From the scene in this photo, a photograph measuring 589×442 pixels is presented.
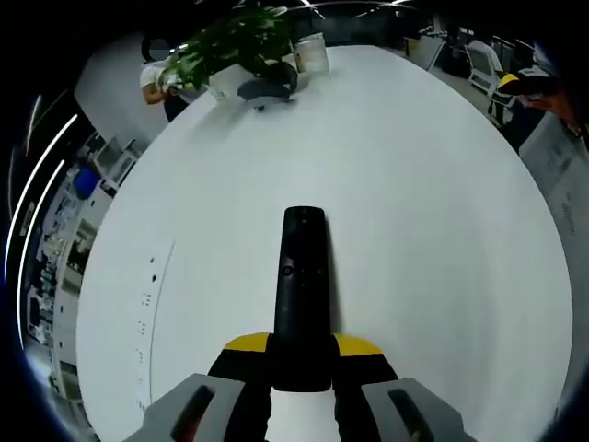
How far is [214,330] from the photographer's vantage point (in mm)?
160

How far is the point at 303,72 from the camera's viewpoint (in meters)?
0.454

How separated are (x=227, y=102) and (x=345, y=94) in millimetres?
382

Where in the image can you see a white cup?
(311, 53)

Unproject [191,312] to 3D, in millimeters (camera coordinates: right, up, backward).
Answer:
(-122, -83, -174)

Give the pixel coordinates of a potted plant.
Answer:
(241, 46)

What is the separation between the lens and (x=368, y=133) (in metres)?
0.236

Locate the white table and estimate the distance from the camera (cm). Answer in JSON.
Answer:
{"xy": [414, 258], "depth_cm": 14.9}

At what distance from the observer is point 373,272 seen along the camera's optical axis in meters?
0.153

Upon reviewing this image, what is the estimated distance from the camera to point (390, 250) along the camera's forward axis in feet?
0.516

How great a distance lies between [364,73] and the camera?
37.7 cm

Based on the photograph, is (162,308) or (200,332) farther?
(162,308)

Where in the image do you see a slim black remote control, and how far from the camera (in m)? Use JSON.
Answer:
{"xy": [303, 276], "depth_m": 0.131}

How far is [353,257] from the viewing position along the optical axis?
0.163 meters

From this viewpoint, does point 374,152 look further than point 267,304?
Yes

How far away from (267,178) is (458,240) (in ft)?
0.748

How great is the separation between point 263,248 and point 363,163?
14.7 cm

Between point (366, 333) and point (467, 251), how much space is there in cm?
12.0

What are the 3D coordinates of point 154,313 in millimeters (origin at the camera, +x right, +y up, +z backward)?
(-199, -103, -184)

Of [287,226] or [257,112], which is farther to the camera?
[257,112]

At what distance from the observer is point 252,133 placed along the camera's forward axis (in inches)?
12.12
